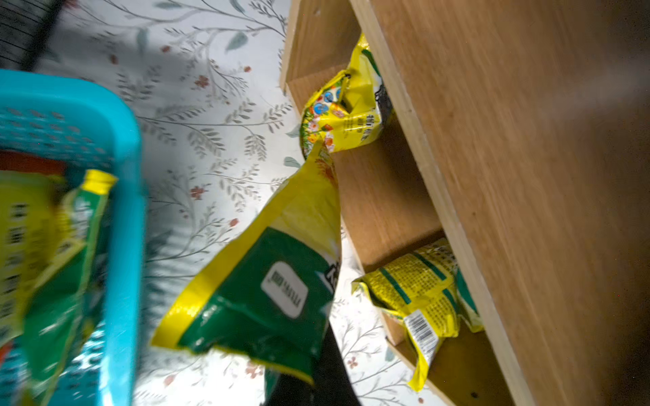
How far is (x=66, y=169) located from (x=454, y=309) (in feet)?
1.210

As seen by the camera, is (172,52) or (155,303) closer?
(155,303)

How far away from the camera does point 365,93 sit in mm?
201

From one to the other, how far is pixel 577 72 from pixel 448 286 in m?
0.171

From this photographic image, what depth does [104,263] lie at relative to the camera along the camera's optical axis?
128mm

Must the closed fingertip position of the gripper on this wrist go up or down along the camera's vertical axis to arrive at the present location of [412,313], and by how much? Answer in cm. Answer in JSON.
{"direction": "down", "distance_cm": 4.6}

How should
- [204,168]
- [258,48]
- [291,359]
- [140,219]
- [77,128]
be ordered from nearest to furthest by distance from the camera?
[291,359] < [140,219] < [77,128] < [204,168] < [258,48]

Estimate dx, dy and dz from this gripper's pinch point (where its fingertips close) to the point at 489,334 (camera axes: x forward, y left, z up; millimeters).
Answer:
(20, -87, -13)

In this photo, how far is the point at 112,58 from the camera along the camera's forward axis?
0.231m

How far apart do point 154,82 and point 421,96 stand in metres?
0.263

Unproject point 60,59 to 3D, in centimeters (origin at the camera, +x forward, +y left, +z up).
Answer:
(22.0, 24.8, 12.7)

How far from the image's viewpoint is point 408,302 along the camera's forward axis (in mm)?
213

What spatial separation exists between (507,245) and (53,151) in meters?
0.314

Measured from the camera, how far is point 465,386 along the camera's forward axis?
190 millimetres

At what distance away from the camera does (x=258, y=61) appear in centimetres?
26.6

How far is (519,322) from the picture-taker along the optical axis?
4.36 inches

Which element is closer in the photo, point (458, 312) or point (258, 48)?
point (458, 312)

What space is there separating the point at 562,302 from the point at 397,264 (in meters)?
0.131

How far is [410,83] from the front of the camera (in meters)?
0.108

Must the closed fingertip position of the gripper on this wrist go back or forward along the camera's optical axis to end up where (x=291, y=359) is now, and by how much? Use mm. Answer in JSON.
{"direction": "back", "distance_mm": 32}

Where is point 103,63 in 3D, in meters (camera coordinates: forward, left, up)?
(0.229, 0.213, 0.127)

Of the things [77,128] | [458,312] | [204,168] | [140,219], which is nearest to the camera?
[140,219]

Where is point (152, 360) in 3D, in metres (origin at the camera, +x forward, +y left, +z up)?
(0.215, 0.153, -0.142)

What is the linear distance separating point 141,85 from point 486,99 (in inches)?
11.79

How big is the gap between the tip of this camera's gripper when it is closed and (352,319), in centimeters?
19.4

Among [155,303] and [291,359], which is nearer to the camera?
[291,359]

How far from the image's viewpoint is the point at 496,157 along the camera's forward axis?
0.117 meters
